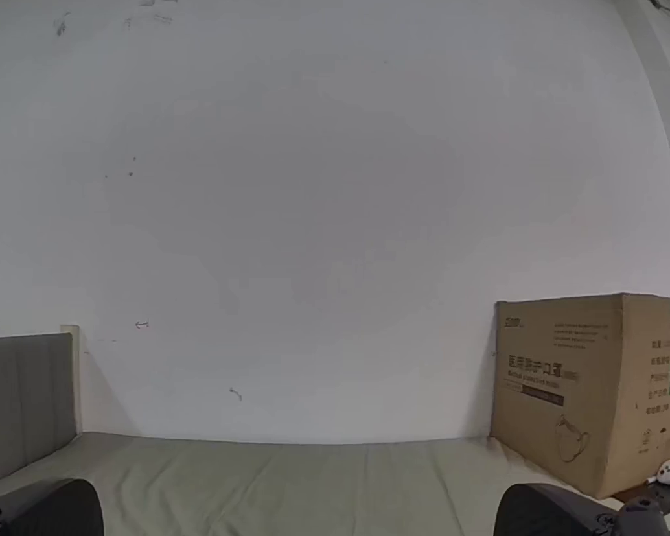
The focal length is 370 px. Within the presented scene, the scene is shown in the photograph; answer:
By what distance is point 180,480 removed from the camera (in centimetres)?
75.4

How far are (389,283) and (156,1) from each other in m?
1.650

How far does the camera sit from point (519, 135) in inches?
55.41

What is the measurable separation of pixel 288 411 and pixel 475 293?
0.785m

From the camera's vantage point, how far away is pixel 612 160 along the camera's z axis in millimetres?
1481

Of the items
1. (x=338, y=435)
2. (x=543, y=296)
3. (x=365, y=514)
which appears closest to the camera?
(x=365, y=514)

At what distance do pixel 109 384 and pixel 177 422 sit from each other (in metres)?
0.284

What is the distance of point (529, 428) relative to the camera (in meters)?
0.986

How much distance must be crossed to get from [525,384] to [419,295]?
0.467m

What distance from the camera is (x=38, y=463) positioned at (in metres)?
0.686

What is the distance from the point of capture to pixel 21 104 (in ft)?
3.839

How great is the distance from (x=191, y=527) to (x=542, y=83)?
209.9cm

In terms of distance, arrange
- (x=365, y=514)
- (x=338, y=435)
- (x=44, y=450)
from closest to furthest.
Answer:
1. (x=365, y=514)
2. (x=44, y=450)
3. (x=338, y=435)

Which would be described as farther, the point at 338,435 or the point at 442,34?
the point at 442,34

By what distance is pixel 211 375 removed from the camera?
113.5 cm

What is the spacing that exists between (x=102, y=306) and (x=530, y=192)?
5.551 ft

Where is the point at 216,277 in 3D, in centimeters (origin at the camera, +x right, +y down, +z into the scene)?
(-39.1, 2.6, 118.1)

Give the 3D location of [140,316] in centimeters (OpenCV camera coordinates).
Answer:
(-65.9, 15.5, 113.1)

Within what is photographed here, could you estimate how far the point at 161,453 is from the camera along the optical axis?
36.25 inches

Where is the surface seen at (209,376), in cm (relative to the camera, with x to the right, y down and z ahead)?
(-41.4, 35.7, 113.4)

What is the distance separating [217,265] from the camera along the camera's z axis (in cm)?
118.7

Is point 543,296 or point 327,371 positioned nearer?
point 327,371

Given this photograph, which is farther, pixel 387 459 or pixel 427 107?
pixel 427 107
